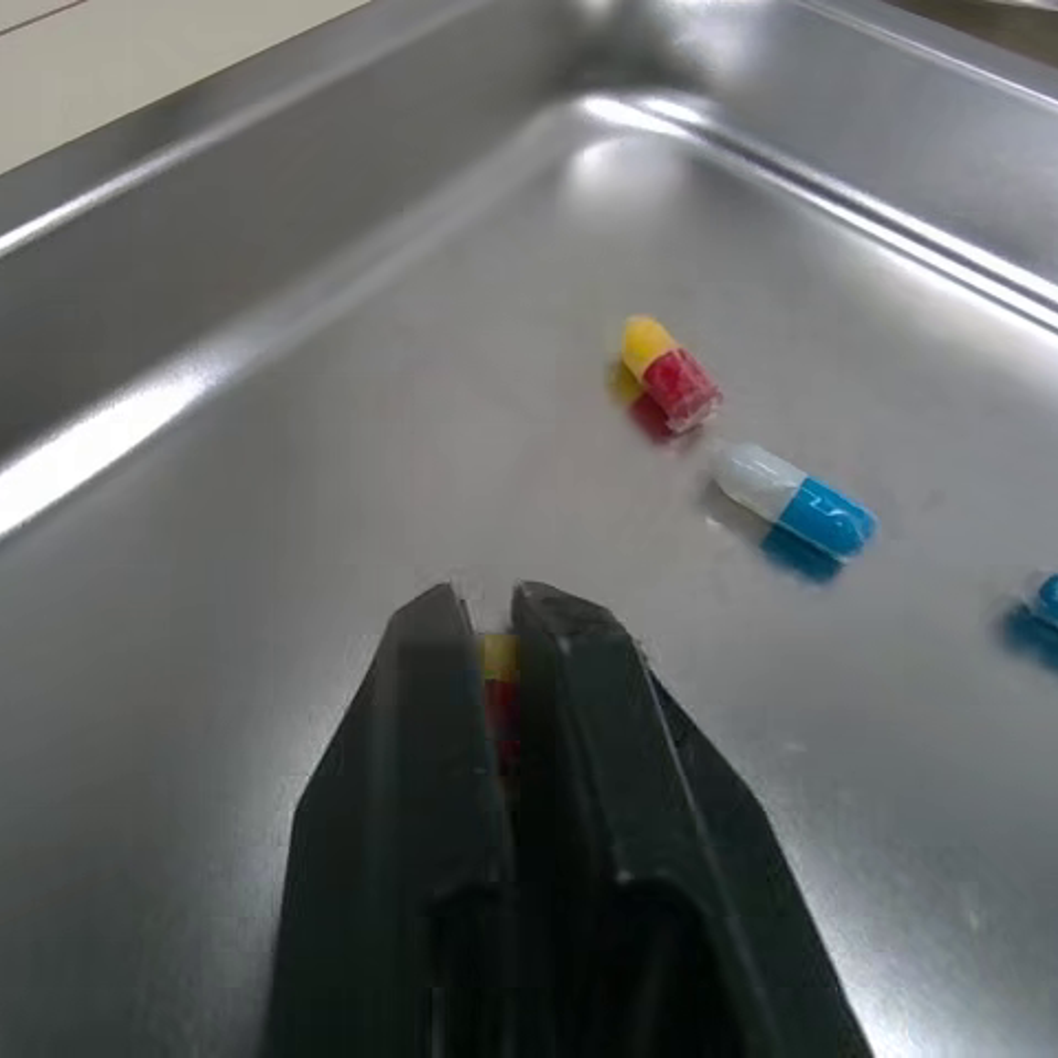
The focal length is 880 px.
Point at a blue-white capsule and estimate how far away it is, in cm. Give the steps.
Location: (763, 483)
Endpoints: (715, 455), (865, 542)
Apparent size = sqrt((865 - 715)**2 + (542 - 455)**2) = 173 px
Actual size ~ 2.2 cm
Depth = focal length * actual size / apparent size = 880 * 2.2 / 173 = 11.2 cm
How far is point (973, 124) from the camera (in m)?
0.15
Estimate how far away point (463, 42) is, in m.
0.15
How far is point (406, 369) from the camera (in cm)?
13.1
